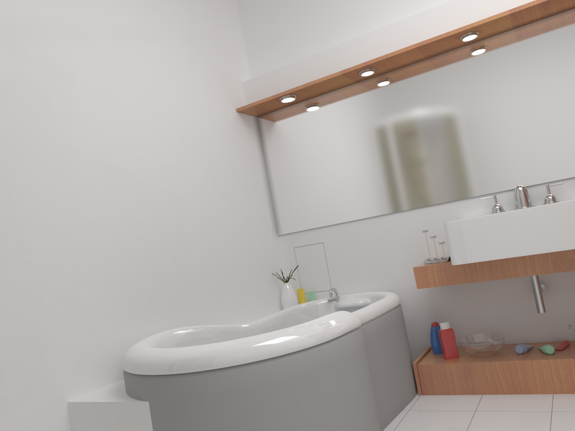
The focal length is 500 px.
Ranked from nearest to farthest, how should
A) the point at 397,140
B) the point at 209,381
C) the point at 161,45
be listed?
1. the point at 209,381
2. the point at 161,45
3. the point at 397,140

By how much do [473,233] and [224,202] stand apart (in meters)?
1.48

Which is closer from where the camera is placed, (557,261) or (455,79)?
(557,261)

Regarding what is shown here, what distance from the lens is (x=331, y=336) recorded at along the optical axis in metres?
1.80

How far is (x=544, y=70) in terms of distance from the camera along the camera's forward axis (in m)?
2.74

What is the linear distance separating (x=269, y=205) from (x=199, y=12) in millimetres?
1378

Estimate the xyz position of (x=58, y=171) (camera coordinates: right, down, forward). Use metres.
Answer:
(-0.99, -0.19, 2.14)

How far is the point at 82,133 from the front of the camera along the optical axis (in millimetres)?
2288

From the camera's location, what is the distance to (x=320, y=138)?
11.2ft

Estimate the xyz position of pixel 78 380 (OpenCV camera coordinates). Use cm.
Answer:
(-85, 68, 204)

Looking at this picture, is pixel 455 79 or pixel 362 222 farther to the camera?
pixel 362 222

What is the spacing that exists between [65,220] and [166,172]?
709mm

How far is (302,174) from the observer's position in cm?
350

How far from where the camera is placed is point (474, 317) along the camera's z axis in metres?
2.97

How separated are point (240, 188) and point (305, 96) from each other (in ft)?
2.51

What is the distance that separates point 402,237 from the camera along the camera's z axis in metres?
3.17

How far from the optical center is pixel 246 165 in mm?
3418

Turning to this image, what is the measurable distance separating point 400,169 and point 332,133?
54cm

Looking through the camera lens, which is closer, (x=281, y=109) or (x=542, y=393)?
(x=542, y=393)

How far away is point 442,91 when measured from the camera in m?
3.01

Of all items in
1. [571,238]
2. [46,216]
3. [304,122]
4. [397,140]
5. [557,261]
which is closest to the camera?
[46,216]

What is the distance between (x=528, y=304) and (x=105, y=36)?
2.70 m

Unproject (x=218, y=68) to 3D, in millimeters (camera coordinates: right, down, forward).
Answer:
(-466, -987, 3347)
